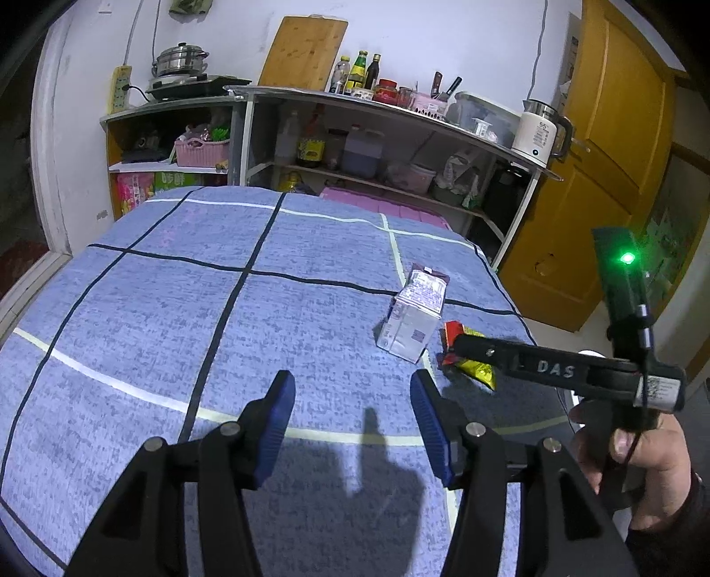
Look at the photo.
Could you estimate how far the kettle is from the camera (m)?
Maybe 0.609m.

Estimate the distance from the camera to the surface at (515, 238). Give it in m.
About 1.024m from the camera.

Find the distance between the surface at (443, 248) and the surface at (531, 299). Give it in m.
They're about 1.113m apart.

Quick one: depth of the carton located at (415, 317) (m)?
0.192m or so.

Say the depth of the pink basket. Give it in m.
That's 0.726m.

